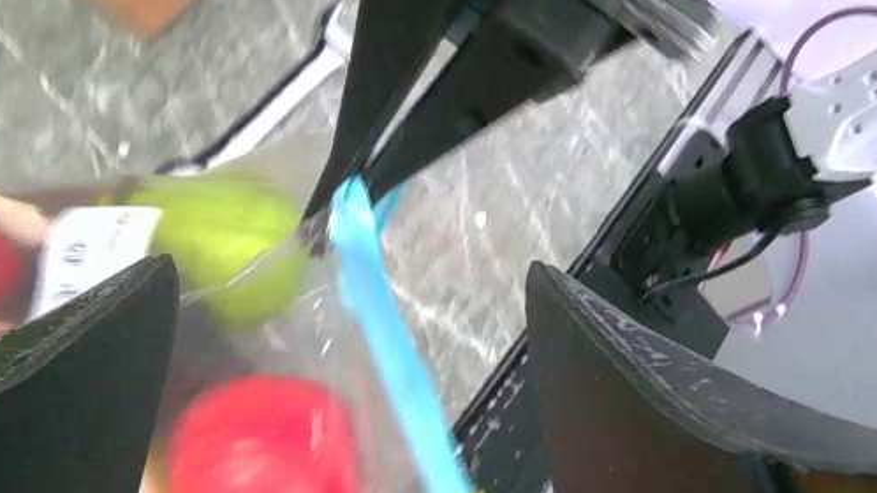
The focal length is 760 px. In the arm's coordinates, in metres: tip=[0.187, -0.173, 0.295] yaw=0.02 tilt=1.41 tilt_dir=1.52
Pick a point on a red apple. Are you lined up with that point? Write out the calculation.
Red apple: pixel (261, 451)
Where the gripper would land, going straight down: (121, 475)
Gap right in the picture ≈ 0.025 m
Gap up in the picture ≈ -0.010 m (as if seen from straight overhead; perspective puts the point's pixel above the landing spot)
Picture right, in the arm's axes = (cos(yaw), sin(yaw)) = (cos(0.02), sin(0.02)) = (1.000, 0.020)
Picture up, in the arm's axes = (-sin(yaw), cos(yaw)) = (-0.020, 1.000)
Move = gap right × picture right + gap up × picture up = 0.025 × (1.000, 0.020) + (-0.010) × (-0.020, 1.000) = (0.025, -0.009) m
Goal = tip + move = (0.187, -0.173) + (0.025, -0.009) = (0.212, -0.182) m
Distance to move = √(0.025² + (-0.009)²) = 0.027 m
Lined up (within 0.02 m)? 0.027 ≥ 0.02, so no
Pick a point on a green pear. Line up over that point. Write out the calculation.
Green pear: pixel (226, 270)
Where the gripper would land, going straight down: (121, 475)
Gap right in the picture ≈ 0.008 m
Gap up in the picture ≈ 0.058 m
Picture right, in the arm's axes = (cos(yaw), sin(yaw)) = (cos(0.02), sin(0.02)) = (1.000, 0.020)
Picture up, in the arm's axes = (-sin(yaw), cos(yaw)) = (-0.020, 1.000)
Move = gap right × picture right + gap up × picture up = 0.008 × (1.000, 0.020) + 0.058 × (-0.020, 1.000) = (0.007, 0.058) m
Goal = tip + move = (0.187, -0.173) + (0.007, 0.058) = (0.194, -0.115) m
Distance to move = √(0.007² + 0.058²) = 0.058 m
Lined up before the move (within 0.02 m)? 0.058 ≥ 0.02, so no
